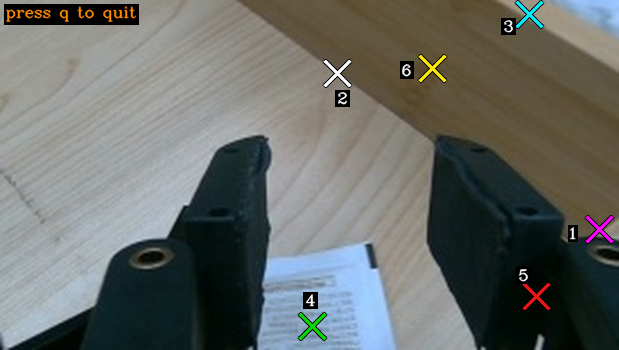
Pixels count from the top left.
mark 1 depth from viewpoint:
178 mm
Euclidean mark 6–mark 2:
56 mm
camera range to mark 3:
151 mm
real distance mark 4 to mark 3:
121 mm
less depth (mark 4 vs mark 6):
mark 4
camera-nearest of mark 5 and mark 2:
mark 5
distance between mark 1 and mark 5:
119 mm
